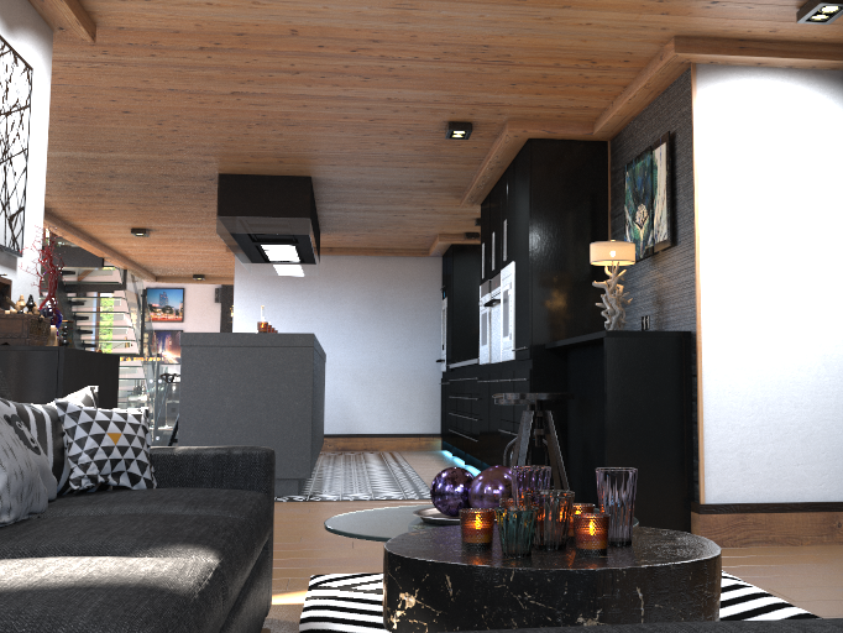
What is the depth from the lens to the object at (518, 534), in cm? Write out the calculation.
Edge pixels: (513, 505), (513, 558)
Actual size across the line of sight ≈ 11.0 cm
Apparent size = 558 − 505 = 53 px
Focal length ≈ 1100 px
Depth = focal length × actual size / apparent size = 1100 × 11.0 / 53 = 228.3 cm
